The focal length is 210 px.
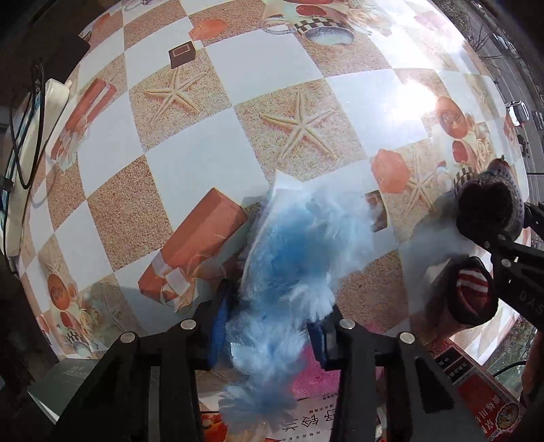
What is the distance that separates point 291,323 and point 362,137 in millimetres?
116

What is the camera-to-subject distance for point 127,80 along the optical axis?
105mm

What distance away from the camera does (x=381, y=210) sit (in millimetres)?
119

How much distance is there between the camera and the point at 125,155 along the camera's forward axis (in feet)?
0.372

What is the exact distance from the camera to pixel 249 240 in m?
0.119

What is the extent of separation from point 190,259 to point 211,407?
151 mm

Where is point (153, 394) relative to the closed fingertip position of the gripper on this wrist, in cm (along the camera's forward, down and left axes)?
(0.6, 12.7, 11.3)

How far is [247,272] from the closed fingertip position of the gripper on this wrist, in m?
0.037

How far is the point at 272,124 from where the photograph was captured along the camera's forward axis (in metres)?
0.113

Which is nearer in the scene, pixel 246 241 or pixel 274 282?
pixel 274 282

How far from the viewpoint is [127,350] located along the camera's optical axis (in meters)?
0.057

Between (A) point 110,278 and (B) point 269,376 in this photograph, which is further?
(A) point 110,278

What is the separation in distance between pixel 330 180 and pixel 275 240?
54 millimetres

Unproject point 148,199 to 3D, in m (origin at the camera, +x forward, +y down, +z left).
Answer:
(0.118, -0.021, 0.076)

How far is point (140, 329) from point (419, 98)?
0.289 m

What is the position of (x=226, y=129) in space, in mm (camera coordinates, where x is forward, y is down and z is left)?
(113, -61, 24)

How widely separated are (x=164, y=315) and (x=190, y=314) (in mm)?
22

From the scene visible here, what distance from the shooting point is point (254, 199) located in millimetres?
118

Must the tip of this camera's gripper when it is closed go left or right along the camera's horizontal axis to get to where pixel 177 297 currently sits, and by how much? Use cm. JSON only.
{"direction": "left", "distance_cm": 5.9}

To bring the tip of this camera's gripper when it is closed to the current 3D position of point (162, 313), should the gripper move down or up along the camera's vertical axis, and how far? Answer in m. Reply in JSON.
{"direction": "down", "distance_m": 0.024}

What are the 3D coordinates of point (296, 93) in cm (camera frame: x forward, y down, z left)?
(11.0, -8.7, -1.8)

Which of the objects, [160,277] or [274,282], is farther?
[160,277]

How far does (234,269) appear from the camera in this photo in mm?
124

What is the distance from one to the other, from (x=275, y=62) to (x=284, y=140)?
2.39 inches

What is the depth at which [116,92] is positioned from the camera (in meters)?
0.106
